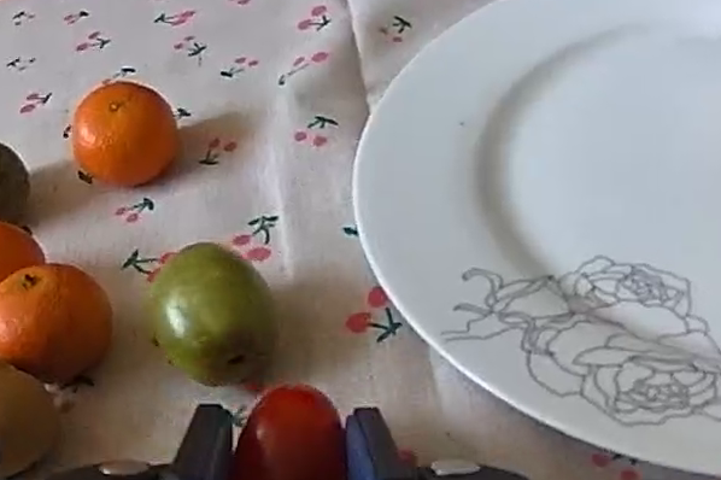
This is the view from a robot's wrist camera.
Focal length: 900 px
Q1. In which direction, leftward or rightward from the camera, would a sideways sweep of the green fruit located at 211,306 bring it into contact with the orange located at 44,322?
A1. leftward

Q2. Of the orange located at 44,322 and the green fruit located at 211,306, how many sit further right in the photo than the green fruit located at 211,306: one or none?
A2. none

